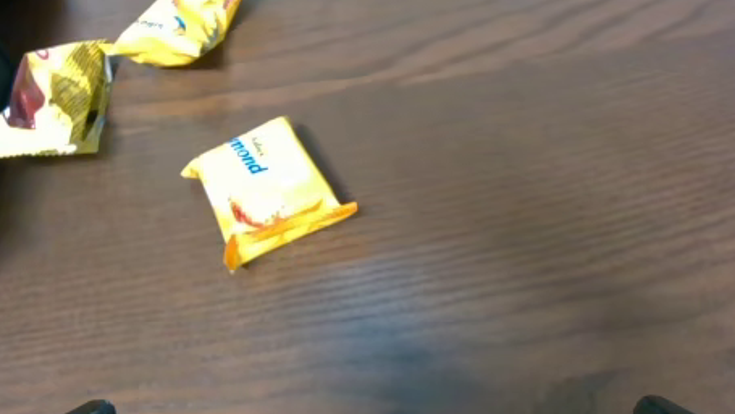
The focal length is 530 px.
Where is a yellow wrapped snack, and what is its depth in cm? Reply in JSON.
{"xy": [265, 194], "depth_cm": 22.9}
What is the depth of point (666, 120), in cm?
26.3
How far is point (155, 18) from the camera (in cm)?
30.1
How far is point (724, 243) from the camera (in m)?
0.221
